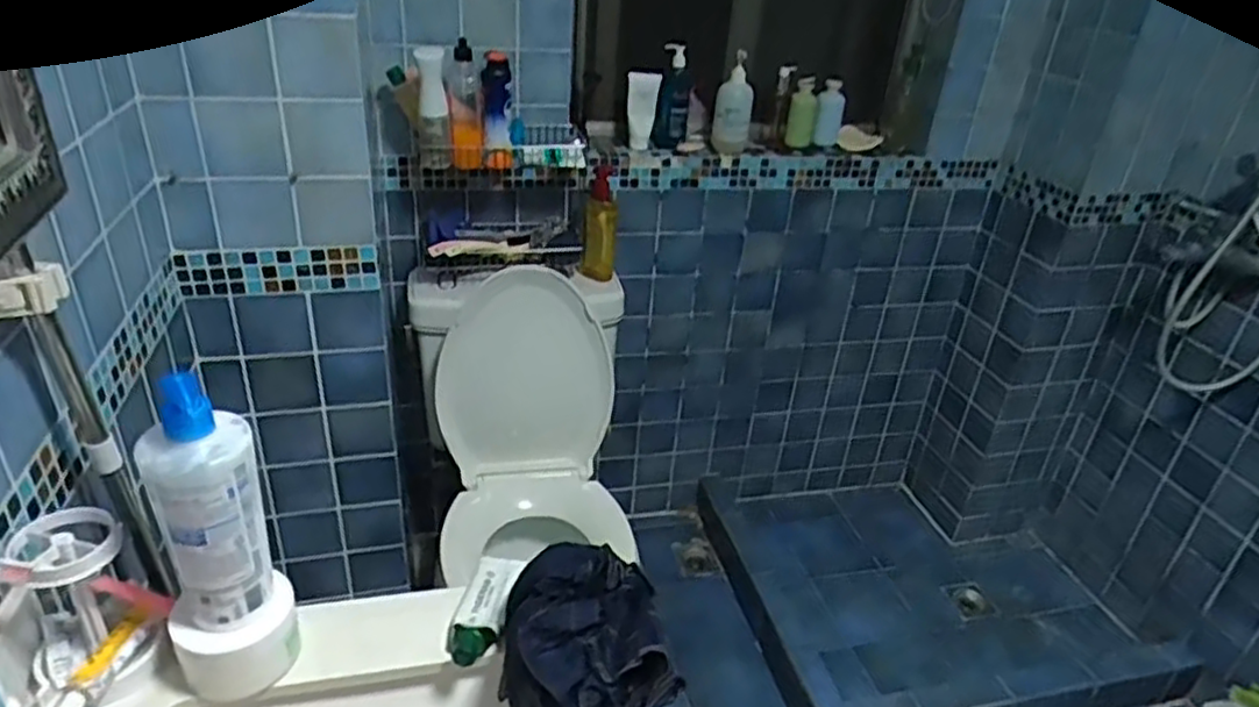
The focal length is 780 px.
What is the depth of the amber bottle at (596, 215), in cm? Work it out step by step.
Endpoints: (603, 163), (596, 281)
Real span ≈ 23.5 cm
Apparent span = √((603 - 596)² + (281 - 163)²) = 118 px
Distance from the camera = focal length · real span / apparent span = 780 · 23.5 / 118 = 155.3 cm
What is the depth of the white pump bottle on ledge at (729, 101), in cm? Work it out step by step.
Endpoints: (741, 49), (727, 155)
Real span ≈ 22.0 cm
Apparent span = √((741 - 727)² + (155 - 49)²) = 107 px
Distance from the camera = focal length · real span / apparent span = 780 · 22.0 / 107 = 160.4 cm
